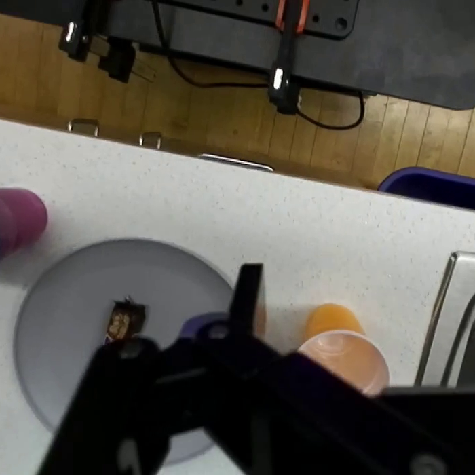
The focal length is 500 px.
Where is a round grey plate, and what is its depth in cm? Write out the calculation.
Position in the image: (139, 269)
Opposite edges: (17, 373), (188, 253)
Size in pixels = sqrt((188 - 17)**2 + (373 - 253)**2) = 209 px
Physical size ~ 23.4 cm
Distance from the camera = focal length * physical size / size in pixels = 500 * 23.4 / 209 = 56.0 cm
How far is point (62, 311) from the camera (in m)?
0.539
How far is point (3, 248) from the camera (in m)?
0.427
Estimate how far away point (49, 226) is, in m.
0.527
